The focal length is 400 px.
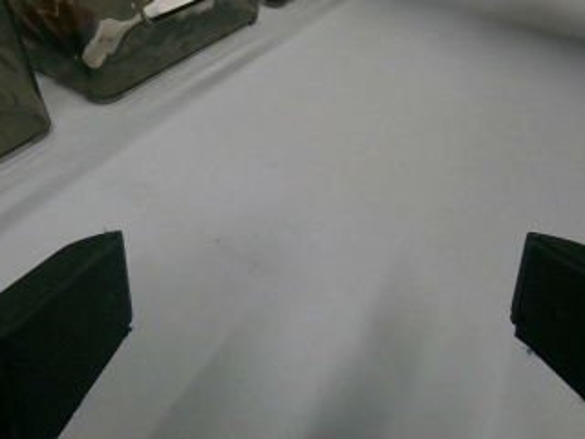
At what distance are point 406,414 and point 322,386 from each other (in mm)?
29

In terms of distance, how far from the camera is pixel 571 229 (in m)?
0.20

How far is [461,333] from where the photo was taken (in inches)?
5.99

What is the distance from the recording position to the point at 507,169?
225 millimetres

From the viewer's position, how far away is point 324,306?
151 mm

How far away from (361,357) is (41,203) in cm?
14.0

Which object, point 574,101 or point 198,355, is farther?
point 574,101

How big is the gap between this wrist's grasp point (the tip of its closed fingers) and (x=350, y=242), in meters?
0.06

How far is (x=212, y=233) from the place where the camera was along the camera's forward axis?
0.539 ft

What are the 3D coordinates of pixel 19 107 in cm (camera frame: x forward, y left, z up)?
(16.4, 11.5, 4.7)

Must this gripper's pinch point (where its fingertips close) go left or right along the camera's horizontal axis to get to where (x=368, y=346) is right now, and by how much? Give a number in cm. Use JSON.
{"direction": "right", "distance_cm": 2.0}

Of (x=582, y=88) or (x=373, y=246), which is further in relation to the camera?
(x=582, y=88)

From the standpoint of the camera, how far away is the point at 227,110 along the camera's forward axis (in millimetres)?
219

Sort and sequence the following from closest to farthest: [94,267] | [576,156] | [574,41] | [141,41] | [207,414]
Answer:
1. [94,267]
2. [207,414]
3. [141,41]
4. [576,156]
5. [574,41]

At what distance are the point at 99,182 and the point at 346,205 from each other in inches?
4.38

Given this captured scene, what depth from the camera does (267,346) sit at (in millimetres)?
137

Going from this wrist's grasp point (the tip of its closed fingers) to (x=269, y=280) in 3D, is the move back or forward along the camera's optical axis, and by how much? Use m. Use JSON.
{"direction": "forward", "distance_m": 0.040}

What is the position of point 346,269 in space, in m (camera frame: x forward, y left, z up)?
(0.163, -0.022, -0.021)

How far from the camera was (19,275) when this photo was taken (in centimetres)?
13.9

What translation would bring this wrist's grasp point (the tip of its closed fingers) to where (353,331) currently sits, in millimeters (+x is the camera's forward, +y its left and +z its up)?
(32, -15, -34)

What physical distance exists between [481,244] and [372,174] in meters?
0.06

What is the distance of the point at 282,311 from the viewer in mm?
146

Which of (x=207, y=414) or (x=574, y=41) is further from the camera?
(x=574, y=41)

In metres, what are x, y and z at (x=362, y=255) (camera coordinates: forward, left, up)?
(0.169, -0.030, -0.015)

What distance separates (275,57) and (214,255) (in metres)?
0.17

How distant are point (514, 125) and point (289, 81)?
14.7 cm

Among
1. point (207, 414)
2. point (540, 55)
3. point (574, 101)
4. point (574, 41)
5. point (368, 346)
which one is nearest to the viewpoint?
point (207, 414)
